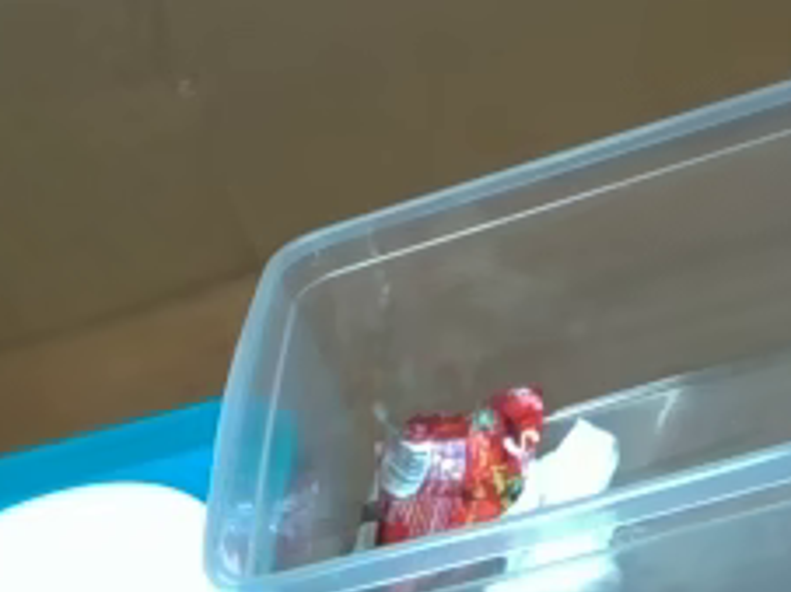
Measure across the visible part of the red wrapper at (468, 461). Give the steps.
Actual span: about 5.5 cm
Edges: (380, 484), (532, 446)
Apparent span = sqrt((532 - 380)^2 + (484 - 446)^2) = 157 px
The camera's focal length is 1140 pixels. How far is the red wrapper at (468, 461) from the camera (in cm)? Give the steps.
Distance from the camera = focal length * actual span / apparent span = 1140 * 5.5 / 157 = 39.9 cm
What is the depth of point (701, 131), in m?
0.403
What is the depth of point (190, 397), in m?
0.551
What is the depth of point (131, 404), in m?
0.569
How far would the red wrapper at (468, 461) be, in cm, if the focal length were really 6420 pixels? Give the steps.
Distance from the camera = focal length * actual span / apparent span = 6420 * 5.5 / 157 = 224.9 cm
